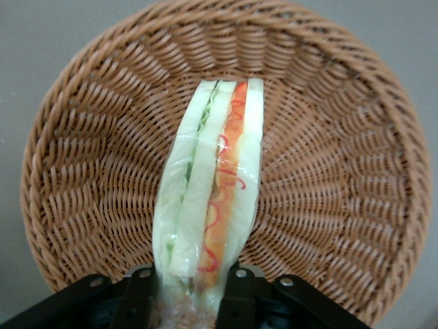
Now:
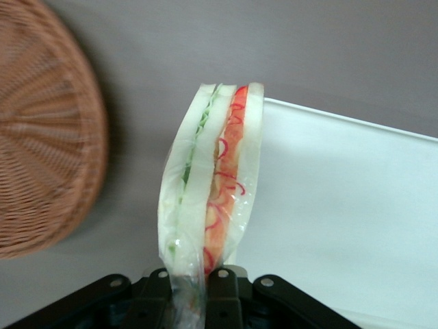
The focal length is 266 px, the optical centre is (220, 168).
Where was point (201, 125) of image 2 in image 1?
moved
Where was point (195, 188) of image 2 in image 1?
moved
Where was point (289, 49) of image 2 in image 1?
out of view
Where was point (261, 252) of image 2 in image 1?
out of view
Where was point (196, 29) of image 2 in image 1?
out of view
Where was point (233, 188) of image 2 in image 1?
moved
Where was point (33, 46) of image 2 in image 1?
[328, 148]
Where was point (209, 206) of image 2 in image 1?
moved
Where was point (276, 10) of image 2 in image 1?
out of view
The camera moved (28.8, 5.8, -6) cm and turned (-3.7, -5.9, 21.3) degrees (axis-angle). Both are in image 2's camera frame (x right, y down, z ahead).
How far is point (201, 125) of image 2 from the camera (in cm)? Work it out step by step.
Same point in image 1: it moved, so can't triangulate
Depth by eye ~ 15.3 cm
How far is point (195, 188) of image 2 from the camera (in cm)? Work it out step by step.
Same point in image 1: it moved, so can't triangulate
Depth by eye ~ 12.8 cm
